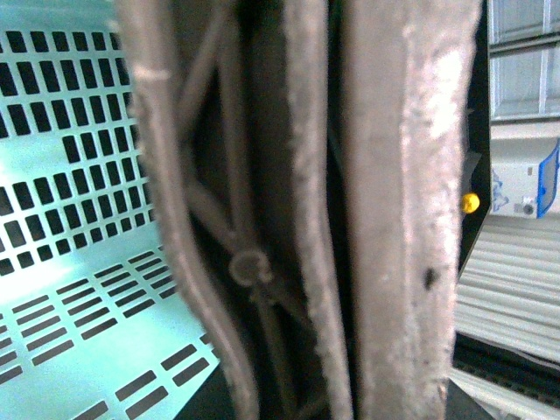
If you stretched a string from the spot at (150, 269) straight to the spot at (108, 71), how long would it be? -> 0.094 metres
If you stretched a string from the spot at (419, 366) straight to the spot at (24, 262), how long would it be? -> 0.166 metres
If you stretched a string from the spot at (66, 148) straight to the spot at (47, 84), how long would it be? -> 0.027 metres
